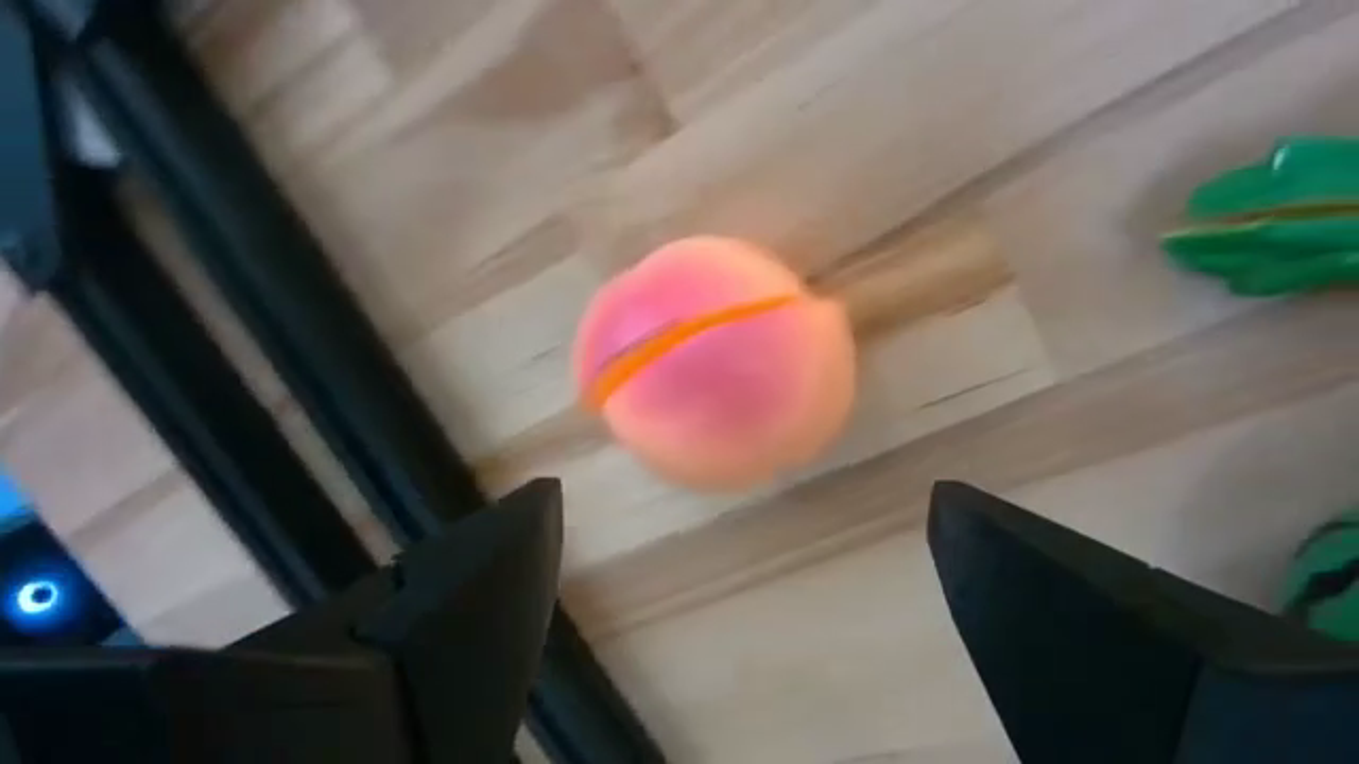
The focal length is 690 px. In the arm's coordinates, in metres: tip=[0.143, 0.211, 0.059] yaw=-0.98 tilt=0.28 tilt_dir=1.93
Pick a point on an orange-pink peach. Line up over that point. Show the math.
Orange-pink peach: at (714, 349)
Where the gripper would land: (770, 456)
Offset right in the picture ≈ -0.010 m
Offset up in the picture ≈ 0.020 m
Picture right, in the arm's axes = (cos(yaw), sin(yaw)) = (cos(-0.98), sin(-0.98)) = (0.557, -0.830)
Picture up, in the arm's axes = (-sin(yaw), cos(yaw)) = (0.830, 0.557)
Move = offset right × picture right + offset up × picture up = -0.010 × (0.557, -0.830) + 0.020 × (0.830, 0.557) = (0.011, 0.019) m
Goal = tip + move = (0.143, 0.211) + (0.011, 0.019) = (0.154, 0.230) m
Distance to move = √(0.011² + 0.019²) = 0.022 m
Lined up before moving (within 0.02 m)? 0.022 ≥ 0.02, so no
